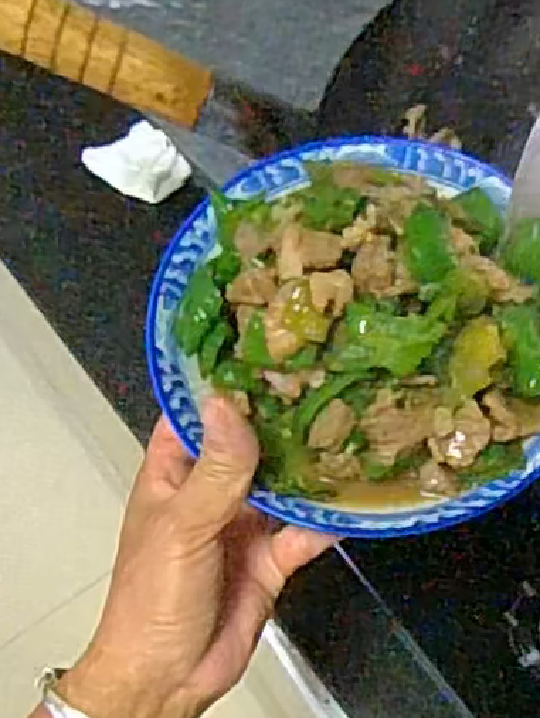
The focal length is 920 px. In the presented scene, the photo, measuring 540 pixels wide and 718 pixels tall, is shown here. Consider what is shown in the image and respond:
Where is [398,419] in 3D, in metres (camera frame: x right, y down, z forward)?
(0.048, 0.024, 0.337)

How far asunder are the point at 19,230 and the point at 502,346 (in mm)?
446

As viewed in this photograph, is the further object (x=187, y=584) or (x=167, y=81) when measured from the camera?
(x=167, y=81)

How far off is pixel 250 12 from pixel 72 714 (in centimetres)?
60.3

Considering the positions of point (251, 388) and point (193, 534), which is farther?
point (251, 388)

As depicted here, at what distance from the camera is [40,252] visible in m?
0.684

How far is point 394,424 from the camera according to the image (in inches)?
13.29

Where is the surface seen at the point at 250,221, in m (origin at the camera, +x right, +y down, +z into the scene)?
(-0.007, -0.053, 0.379)

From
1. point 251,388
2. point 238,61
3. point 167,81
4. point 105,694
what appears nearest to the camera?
point 105,694

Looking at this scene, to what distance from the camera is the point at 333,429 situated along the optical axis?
13.31 inches

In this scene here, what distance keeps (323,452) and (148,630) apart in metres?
0.091

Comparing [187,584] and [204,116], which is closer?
[187,584]

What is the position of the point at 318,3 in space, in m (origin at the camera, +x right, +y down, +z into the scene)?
(0.040, -0.276, 0.775)

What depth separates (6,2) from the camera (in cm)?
45.0

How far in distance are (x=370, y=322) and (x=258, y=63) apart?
0.456m

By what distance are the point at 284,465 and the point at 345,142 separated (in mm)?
148

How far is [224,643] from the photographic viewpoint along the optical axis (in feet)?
1.095

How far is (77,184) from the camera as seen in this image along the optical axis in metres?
0.697

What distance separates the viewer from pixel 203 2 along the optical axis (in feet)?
2.529

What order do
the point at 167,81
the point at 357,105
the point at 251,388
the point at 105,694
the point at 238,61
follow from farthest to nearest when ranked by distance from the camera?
the point at 238,61, the point at 357,105, the point at 167,81, the point at 251,388, the point at 105,694

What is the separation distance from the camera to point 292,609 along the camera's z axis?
1.782 feet

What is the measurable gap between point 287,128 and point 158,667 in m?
0.295

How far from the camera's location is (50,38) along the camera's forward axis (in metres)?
0.456
